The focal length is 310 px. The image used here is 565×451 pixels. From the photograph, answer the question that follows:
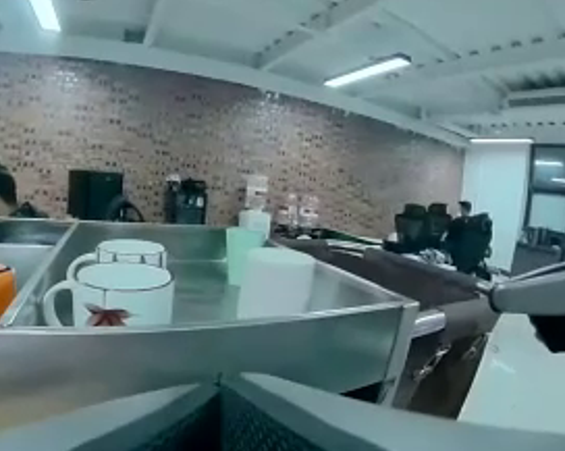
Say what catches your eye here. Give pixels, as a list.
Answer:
- mugs [113, 296]

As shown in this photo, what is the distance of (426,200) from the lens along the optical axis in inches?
235.51

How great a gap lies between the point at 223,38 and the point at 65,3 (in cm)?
177.6

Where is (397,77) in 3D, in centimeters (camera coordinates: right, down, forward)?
(162.2, -198.5, 404.6)

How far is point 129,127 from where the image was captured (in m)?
3.13

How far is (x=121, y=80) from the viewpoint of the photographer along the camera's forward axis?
3006mm

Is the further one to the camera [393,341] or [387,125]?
[387,125]

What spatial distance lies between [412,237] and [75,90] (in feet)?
14.89

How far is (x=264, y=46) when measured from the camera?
356.0 cm

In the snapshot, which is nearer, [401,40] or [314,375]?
[314,375]

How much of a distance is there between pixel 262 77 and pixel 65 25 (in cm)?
252.0

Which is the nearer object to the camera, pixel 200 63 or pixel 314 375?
pixel 314 375

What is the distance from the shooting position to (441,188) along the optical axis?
6226mm

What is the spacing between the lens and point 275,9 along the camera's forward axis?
2.70 m

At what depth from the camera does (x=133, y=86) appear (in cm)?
309.3

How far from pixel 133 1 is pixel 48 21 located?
0.86 meters

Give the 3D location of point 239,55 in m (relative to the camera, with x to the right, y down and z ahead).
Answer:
(-0.485, -2.215, 3.727)

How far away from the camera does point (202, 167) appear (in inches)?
143.37
